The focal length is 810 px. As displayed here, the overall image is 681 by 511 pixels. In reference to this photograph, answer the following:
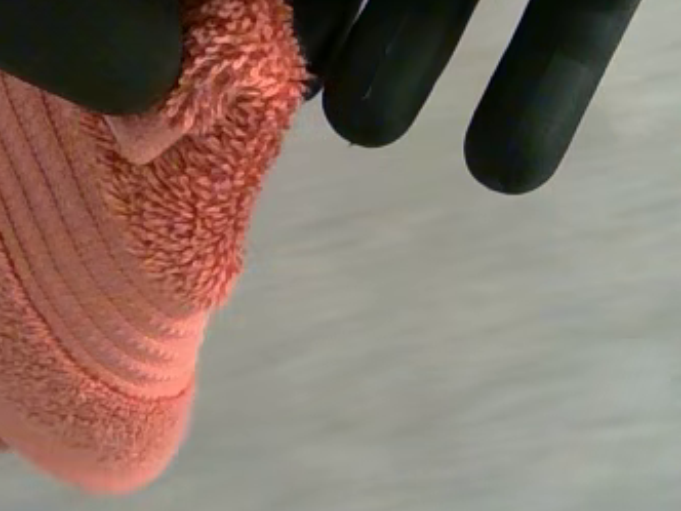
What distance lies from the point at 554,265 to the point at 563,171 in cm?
6.6

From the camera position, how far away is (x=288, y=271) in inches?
22.02

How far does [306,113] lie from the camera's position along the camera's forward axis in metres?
0.55

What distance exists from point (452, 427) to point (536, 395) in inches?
2.47

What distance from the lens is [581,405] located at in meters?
0.59

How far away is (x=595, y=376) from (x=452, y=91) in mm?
222

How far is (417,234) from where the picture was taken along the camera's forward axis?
0.57 metres

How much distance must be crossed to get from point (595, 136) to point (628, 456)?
224mm

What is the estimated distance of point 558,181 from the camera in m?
0.58

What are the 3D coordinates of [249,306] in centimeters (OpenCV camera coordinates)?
(-6.3, 3.4, 55.8)

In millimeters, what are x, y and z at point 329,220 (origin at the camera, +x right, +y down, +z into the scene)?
(-8, -25, 560)

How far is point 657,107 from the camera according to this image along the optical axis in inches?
22.81

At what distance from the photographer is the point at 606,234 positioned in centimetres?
58.3

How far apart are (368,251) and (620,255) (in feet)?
0.58

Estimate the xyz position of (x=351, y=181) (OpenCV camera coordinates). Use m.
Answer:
(0.007, -0.052, 0.559)

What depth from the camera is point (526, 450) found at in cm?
58.8

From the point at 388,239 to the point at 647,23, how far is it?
0.24m

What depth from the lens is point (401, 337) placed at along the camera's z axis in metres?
0.57
